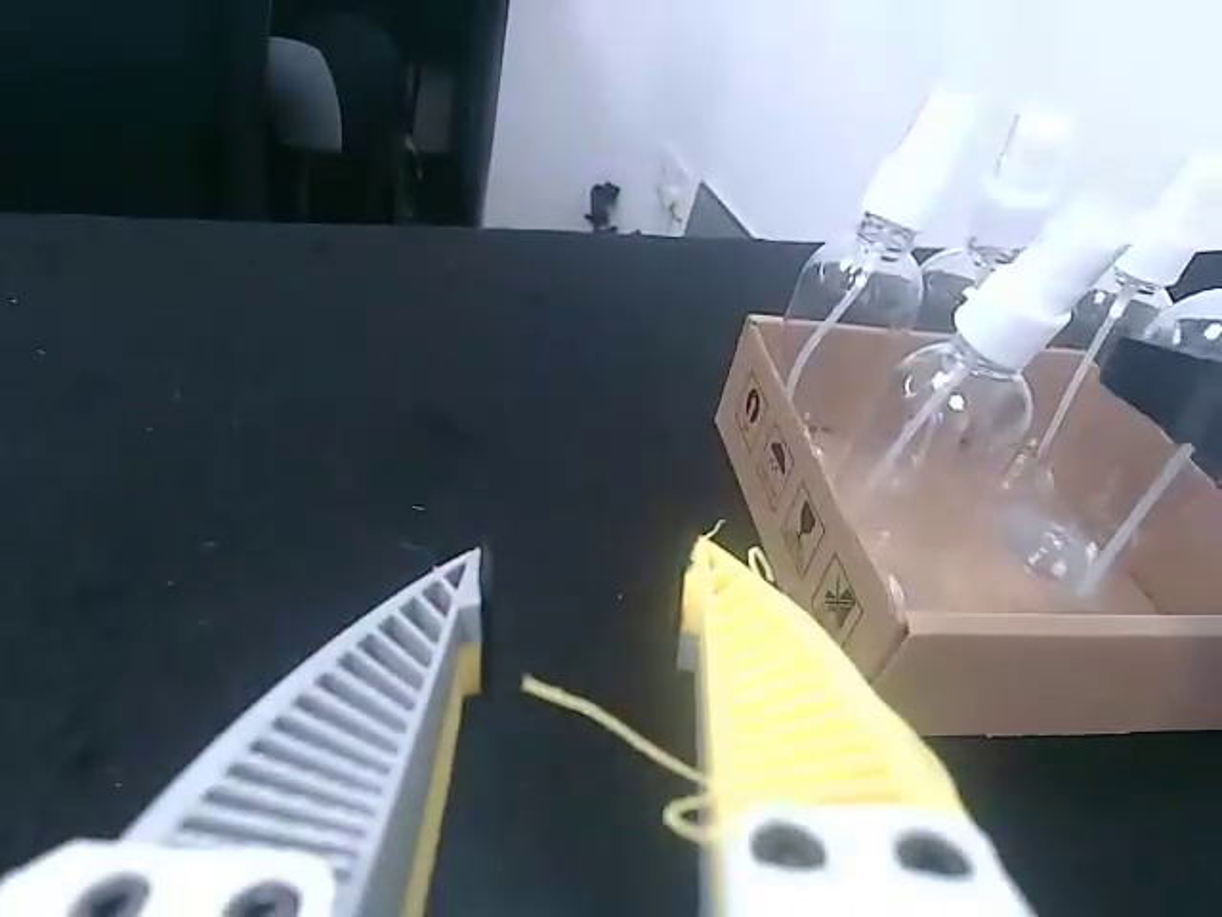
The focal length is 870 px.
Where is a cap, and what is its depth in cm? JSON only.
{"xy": [905, 190], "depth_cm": 26.0}
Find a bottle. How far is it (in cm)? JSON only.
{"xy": [1020, 190], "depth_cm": 26.1}
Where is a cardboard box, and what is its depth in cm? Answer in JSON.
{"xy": [1121, 669], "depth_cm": 25.4}
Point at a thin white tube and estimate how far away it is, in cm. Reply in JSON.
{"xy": [1104, 562], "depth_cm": 33.8}
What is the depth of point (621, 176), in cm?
165.9
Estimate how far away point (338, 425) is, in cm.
33.7
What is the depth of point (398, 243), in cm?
46.2
